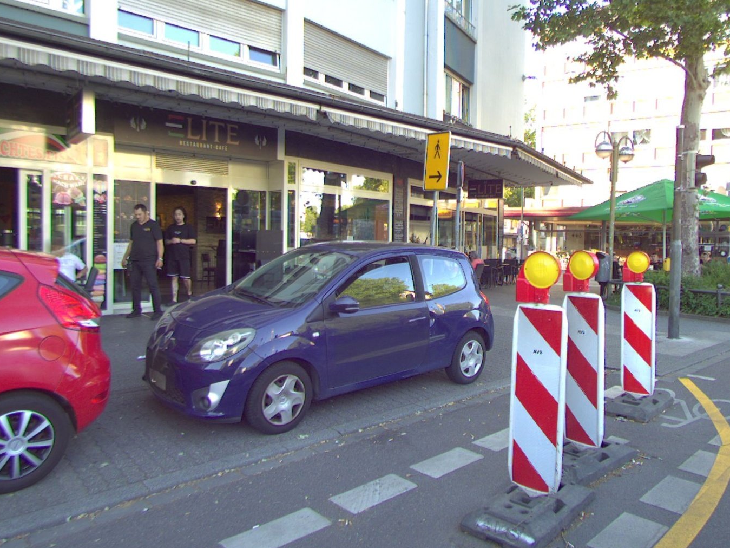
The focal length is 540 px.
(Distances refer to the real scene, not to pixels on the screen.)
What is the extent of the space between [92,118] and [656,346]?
9.27 m

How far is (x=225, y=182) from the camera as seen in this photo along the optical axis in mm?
10870

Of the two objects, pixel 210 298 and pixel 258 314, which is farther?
pixel 210 298

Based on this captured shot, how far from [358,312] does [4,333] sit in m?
2.56

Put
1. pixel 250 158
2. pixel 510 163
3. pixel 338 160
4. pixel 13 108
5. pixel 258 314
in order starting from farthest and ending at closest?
pixel 510 163, pixel 338 160, pixel 250 158, pixel 13 108, pixel 258 314

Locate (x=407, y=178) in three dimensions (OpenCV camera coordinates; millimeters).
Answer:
(1123, -2419, 14018)

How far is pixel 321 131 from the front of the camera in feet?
37.1

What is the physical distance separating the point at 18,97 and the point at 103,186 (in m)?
1.63

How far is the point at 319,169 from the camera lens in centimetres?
1201

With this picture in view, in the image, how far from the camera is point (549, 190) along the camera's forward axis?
3562 centimetres

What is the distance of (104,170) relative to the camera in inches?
349

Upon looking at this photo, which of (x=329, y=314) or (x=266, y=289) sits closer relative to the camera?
(x=329, y=314)

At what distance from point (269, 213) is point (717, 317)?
30.5ft

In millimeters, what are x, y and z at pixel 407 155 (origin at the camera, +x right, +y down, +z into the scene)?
(1119, -2996, 13956)

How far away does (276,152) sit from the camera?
10695 mm

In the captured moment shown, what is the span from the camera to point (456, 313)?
559 cm

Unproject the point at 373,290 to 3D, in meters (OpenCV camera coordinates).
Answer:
(0.11, 0.19, 6.67)

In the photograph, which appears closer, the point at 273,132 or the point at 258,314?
the point at 258,314

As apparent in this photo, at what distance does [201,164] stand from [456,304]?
686 centimetres

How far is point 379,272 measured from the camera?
22.2ft

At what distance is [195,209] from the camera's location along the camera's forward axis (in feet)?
53.7

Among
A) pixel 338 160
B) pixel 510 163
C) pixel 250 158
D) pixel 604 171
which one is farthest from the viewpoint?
pixel 604 171

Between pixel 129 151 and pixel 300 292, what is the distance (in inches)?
253
